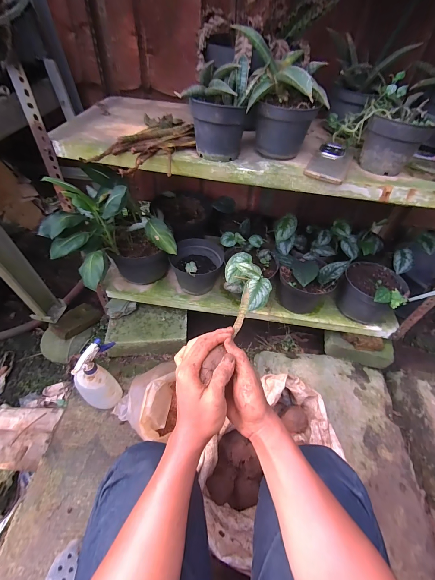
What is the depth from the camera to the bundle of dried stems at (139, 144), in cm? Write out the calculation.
Edges: (82, 161), (193, 126)
Physical size across the view ≈ 24.1 cm
Size in the image = √((193 - 82)² + (161 - 126)²) = 116 px
Focal length ≈ 260 px
Distance from the camera = focal length · physical size / size in the image = 260 · 24.1 / 116 = 54.0 cm
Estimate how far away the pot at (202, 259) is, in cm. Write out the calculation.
Edges: (196, 238), (196, 295)
Physical size across the view ≈ 19.5 cm
Size in the image = 295 - 238 = 57 px
Distance from the camera = focal length · physical size / size in the image = 260 · 19.5 / 57 = 88.9 cm
